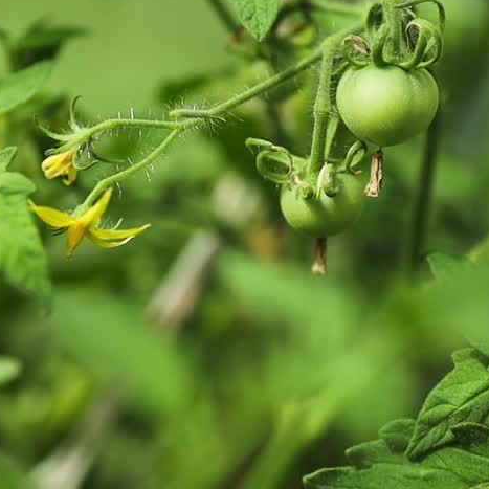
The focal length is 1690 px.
Q: Camera-to-tomato cluster range?
A: 0.376 meters
Q: Of the point at <398, 177> and the unripe tomato on vine at <392, 78>, which is a longer way from the camera?
A: the point at <398, 177>
Q: Please tell me the depth of the yellow tomato flower at <86, 225> as seen from the camera.
A: 0.380 meters
Q: Could you estimate how far the green tomato at <386, 103> is from the camera?
A: 0.375 meters
Q: please estimate depth for the point at <30, 272>
A: 0.336 meters
Q: I need the actual distance from the tomato cluster at <364, 110> to the green tomato at <386, 103>, not the on-screen one.
A: 0.005 meters
Q: how far away is the yellow tomato flower at <86, 225> from the point at <398, 177>
A: 0.208 meters
